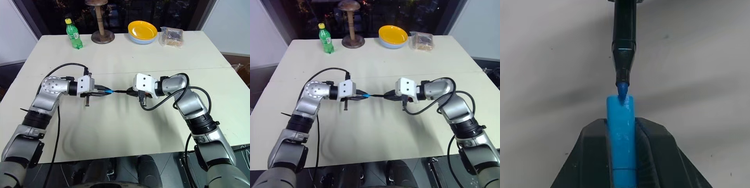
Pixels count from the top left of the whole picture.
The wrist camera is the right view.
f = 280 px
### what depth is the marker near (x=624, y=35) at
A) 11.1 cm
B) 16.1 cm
A

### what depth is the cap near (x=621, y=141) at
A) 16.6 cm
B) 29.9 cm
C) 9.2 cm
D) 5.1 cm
C

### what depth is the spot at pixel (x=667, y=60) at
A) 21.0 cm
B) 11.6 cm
A

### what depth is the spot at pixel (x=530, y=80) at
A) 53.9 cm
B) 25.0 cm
B

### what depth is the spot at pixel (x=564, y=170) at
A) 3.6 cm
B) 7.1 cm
B

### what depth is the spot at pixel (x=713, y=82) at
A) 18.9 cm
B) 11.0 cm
A

